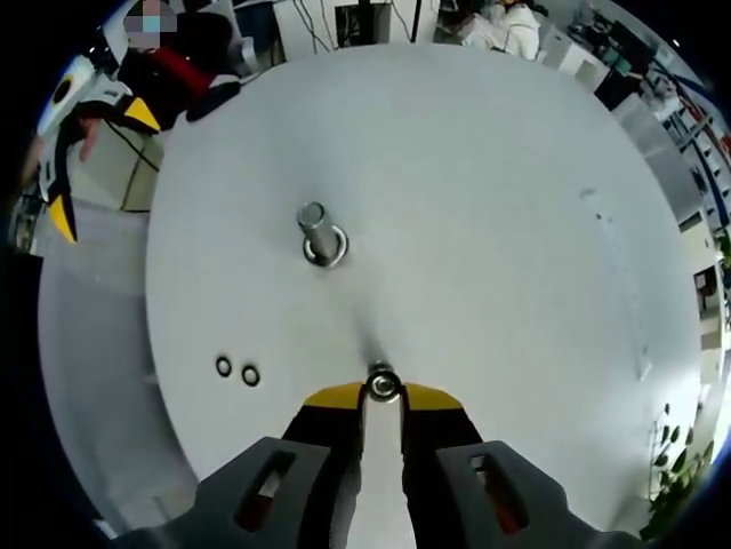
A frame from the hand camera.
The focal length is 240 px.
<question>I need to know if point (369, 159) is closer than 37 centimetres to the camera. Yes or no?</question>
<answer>Yes</answer>
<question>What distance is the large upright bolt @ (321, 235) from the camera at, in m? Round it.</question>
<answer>0.15 metres</answer>
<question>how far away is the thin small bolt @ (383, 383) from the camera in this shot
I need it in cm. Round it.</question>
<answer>12 centimetres</answer>
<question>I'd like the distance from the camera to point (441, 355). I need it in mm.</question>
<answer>181 millimetres</answer>
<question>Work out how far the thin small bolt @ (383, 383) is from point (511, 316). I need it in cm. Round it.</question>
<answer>14 centimetres</answer>
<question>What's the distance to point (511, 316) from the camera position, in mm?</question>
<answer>188 millimetres</answer>
